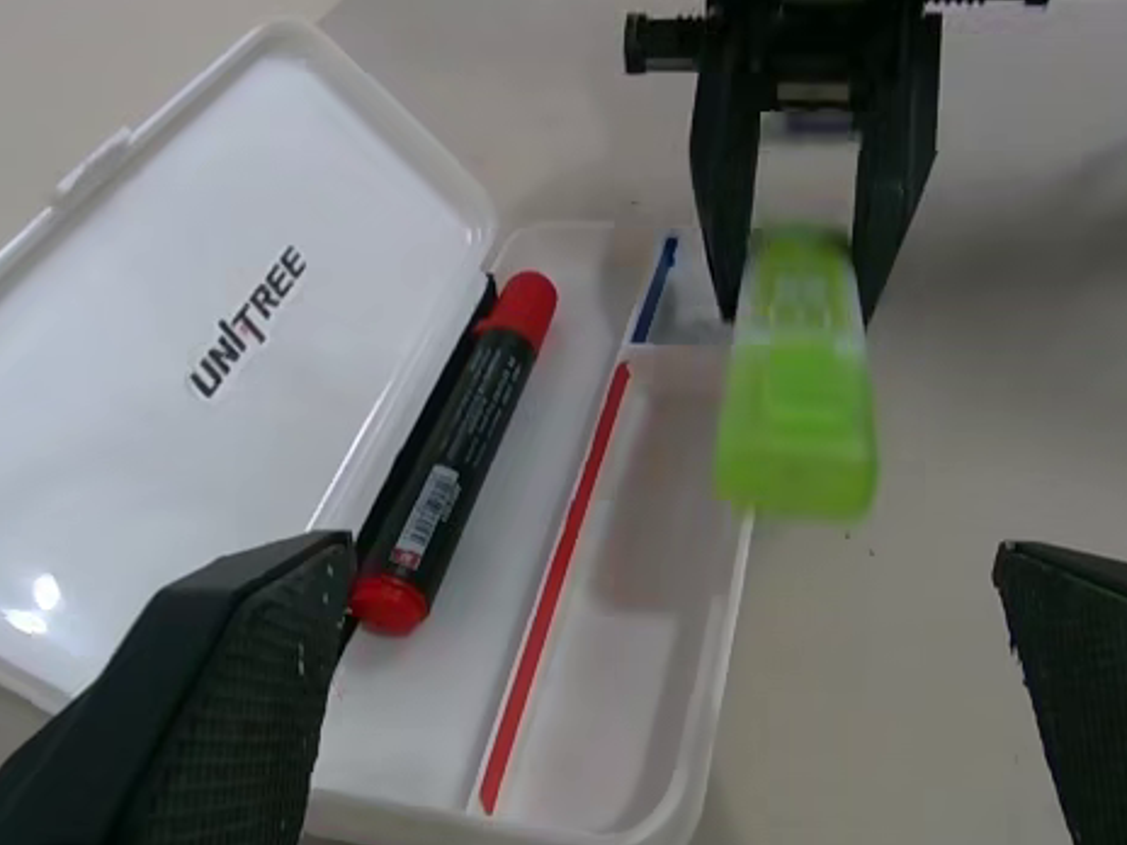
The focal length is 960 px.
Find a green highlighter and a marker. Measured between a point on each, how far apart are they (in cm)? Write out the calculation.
Green highlighter: pixel (795, 433), depth ≈ 16.7 cm
Marker: pixel (397, 586), depth ≈ 20.8 cm
Difference across the image ≈ 8.4 cm
Depth difference = 20.8 - 16.7 = 4.1 cm
Distance = √(difference across the image² + depth difference²) = √(8.4² + 4.1²) = 9.3 cm
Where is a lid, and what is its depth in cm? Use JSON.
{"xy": [185, 372], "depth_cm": 21.1}
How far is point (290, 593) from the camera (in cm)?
8.6
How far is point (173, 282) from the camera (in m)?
0.22
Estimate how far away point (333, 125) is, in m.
0.27
